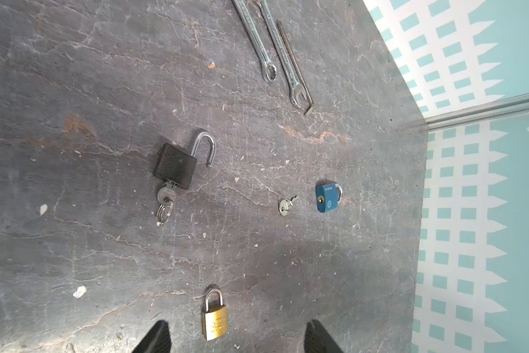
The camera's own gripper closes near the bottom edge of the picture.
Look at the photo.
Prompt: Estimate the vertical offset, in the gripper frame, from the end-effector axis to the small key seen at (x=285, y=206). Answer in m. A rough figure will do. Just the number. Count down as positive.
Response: 0.05

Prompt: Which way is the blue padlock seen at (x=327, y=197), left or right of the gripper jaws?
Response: right

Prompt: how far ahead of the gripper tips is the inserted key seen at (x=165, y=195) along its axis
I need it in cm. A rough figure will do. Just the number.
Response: 12

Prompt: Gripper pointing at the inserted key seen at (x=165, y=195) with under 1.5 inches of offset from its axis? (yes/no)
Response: no

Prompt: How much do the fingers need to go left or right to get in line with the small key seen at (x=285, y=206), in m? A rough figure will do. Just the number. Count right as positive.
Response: 0.07

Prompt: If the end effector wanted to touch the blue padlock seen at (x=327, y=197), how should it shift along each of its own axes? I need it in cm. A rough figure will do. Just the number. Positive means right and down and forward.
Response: 14, 6, 24

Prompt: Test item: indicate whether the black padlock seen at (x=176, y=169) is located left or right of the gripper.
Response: left

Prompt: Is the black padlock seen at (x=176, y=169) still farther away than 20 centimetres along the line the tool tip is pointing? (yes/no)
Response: no

